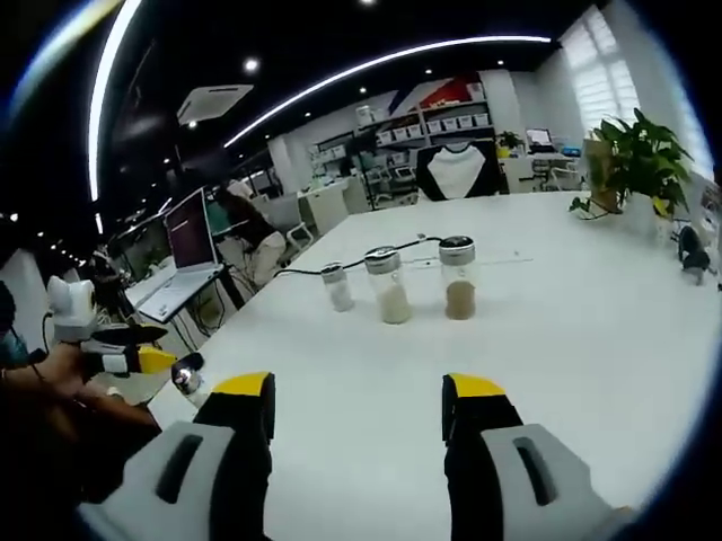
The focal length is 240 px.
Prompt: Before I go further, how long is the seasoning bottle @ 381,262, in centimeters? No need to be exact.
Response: around 13 centimeters

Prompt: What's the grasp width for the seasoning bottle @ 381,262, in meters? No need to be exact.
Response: It's about 0.05 meters across.

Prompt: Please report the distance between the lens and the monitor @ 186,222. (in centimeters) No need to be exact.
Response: 63 centimeters, roughly.

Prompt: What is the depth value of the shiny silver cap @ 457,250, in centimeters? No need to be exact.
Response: It's roughly 31 centimeters from the lens.

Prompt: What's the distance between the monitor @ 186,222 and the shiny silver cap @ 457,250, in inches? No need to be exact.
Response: ~31 inches

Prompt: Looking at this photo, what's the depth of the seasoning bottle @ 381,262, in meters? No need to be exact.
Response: That's 0.35 meters.

